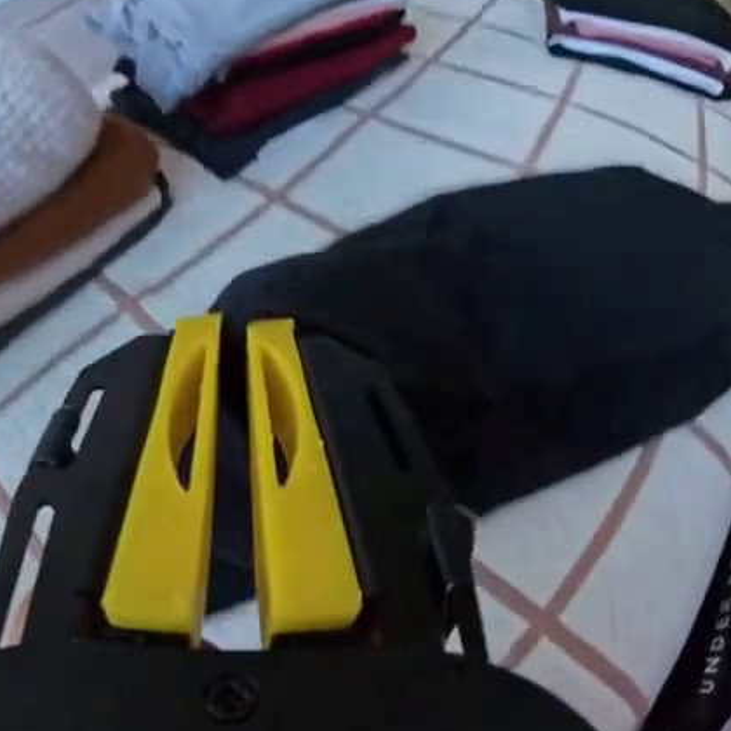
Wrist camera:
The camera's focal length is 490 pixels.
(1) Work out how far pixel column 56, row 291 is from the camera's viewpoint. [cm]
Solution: 37.6 cm
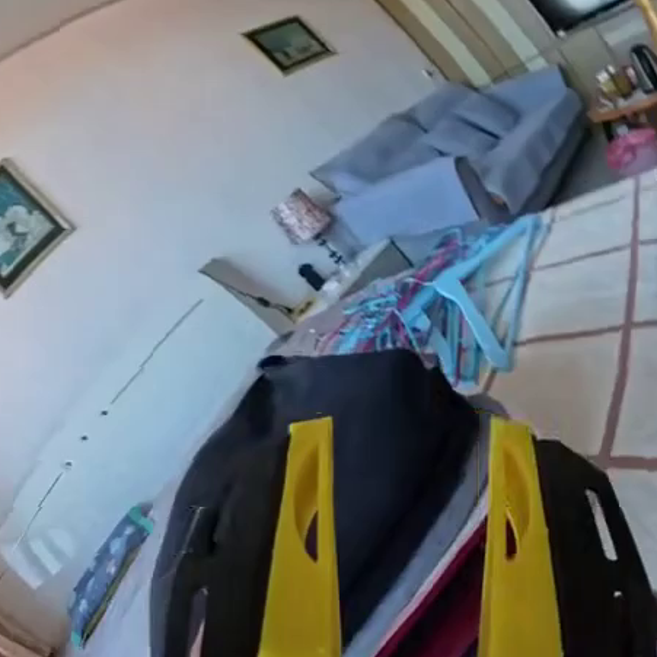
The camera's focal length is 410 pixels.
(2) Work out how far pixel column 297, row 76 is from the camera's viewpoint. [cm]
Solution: 263.6 cm
